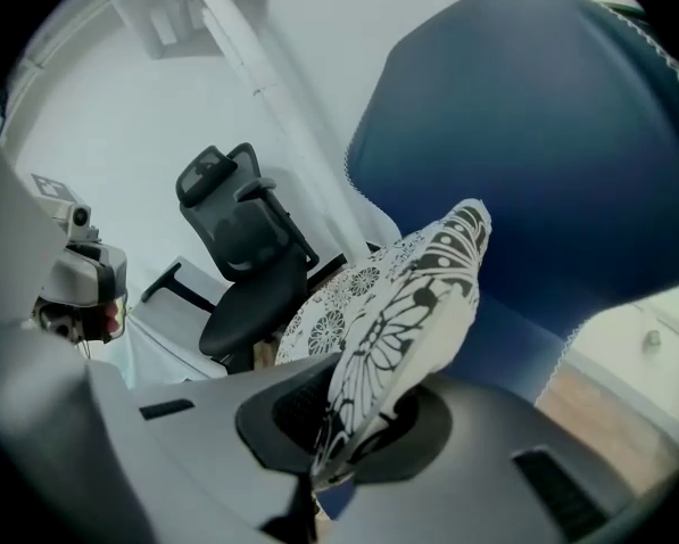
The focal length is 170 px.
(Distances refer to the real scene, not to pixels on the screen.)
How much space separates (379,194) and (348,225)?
1.245ft

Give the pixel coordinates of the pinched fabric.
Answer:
(400, 314)

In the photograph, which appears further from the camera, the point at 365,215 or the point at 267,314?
the point at 365,215

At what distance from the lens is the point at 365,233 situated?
3.364 ft

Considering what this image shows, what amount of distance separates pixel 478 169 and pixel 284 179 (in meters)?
1.068

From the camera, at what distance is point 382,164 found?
26.1 centimetres

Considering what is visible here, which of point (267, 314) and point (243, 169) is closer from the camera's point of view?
point (267, 314)

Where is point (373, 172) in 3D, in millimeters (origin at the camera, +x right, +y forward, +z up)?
(61, 286, 183)

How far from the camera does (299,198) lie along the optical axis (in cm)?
104.5

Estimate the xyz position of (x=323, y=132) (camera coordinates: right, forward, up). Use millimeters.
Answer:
(-79, 665, 643)

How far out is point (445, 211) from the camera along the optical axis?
0.699ft

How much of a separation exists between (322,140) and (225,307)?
85.9cm

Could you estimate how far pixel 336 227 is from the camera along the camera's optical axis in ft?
2.360

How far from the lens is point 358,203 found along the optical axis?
32.16 inches

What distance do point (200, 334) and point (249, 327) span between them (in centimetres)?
33.5

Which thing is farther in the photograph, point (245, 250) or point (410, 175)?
point (245, 250)

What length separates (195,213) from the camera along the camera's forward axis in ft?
2.411

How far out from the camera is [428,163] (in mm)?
191
